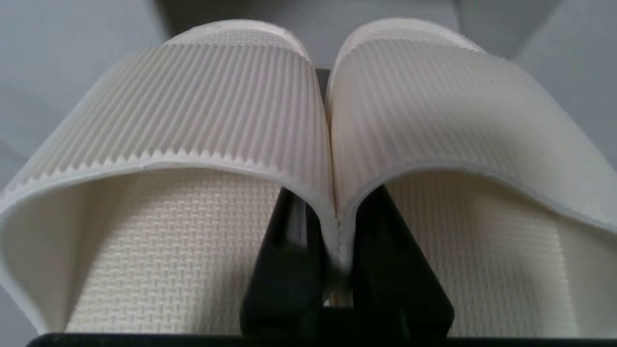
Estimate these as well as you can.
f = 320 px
[request] In terms of depth, which comes first from the camera: pixel (331, 52) or pixel (262, 38)?
[reply] pixel (262, 38)
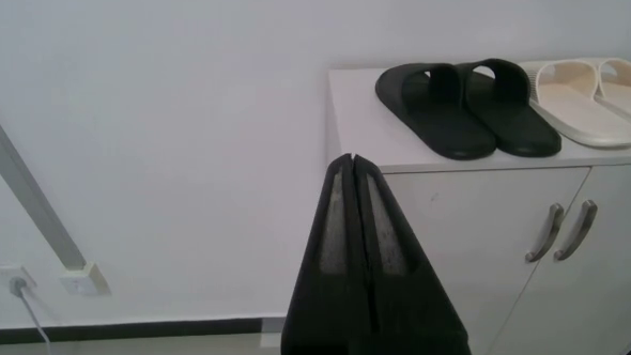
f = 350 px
[request] In terms of depth, which comes first from the camera: pixel (2, 235) or pixel (521, 48)?
[reply] pixel (521, 48)
